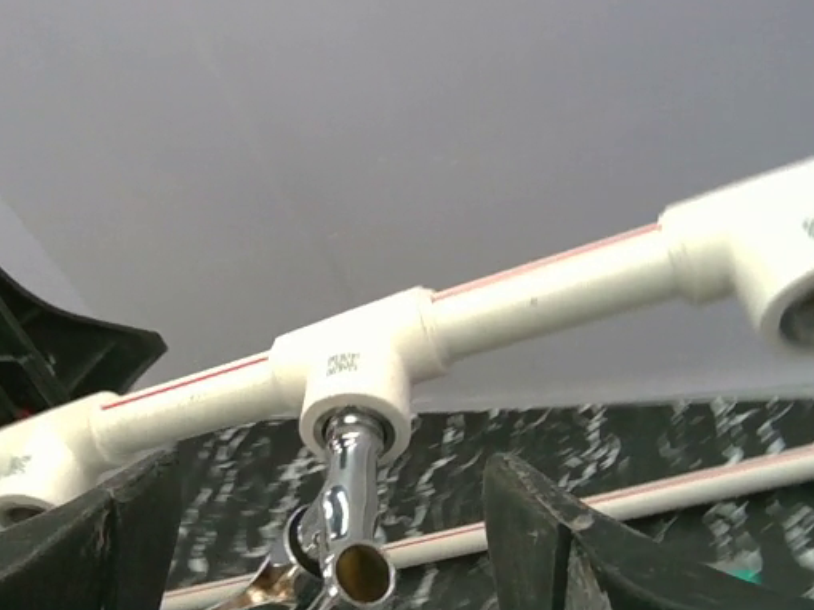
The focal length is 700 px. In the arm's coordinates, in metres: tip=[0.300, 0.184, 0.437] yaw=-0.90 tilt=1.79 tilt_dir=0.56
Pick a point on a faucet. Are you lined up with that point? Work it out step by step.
Faucet: pixel (328, 522)
Where the gripper would land if lowered straight down: below the image
Gap right in the image ≈ -0.024 m
Gap up in the image ≈ 0.031 m
Image right, in the arm's axes = (cos(yaw), sin(yaw)) = (cos(-0.90), sin(-0.90)) = (0.622, -0.783)
Image up, in the arm's axes = (-sin(yaw), cos(yaw)) = (0.783, 0.622)
Move = gap right × image right + gap up × image up = -0.024 × (0.622, -0.783) + 0.031 × (0.783, 0.622) = (0.009, 0.038) m
Target = tip + move = (0.300, 0.184) + (0.009, 0.038) = (0.309, 0.222) m
Length of the move = √(0.009² + 0.038²) = 0.039 m
Lined up (within 0.02 m)? 0.039 ≥ 0.02, so no
